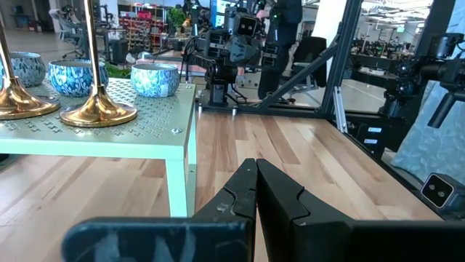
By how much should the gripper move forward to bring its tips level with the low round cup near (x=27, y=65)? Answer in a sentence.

In the pointing direction, the distance still to close between the jaws and the low round cup near (x=27, y=65) is 19.8 cm.

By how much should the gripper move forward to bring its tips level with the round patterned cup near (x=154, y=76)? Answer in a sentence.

In the pointing direction, the distance still to close between the jaws and the round patterned cup near (x=154, y=76) is 19.5 cm.

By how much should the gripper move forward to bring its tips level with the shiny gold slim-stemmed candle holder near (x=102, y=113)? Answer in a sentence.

In the pointing direction, the distance still to close between the jaws and the shiny gold slim-stemmed candle holder near (x=102, y=113) is 10.1 cm.

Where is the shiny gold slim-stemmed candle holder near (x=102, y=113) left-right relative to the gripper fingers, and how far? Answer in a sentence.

The off-center distance of the shiny gold slim-stemmed candle holder near (x=102, y=113) from the gripper centerline is 12.5 cm left.

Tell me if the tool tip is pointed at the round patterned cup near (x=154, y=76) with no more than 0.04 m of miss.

No.

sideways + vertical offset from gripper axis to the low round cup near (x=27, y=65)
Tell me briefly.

Go 26.2 cm left and 3.6 cm up.

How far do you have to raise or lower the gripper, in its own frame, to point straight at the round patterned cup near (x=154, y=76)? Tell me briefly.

The gripper should go 2.2 cm up.

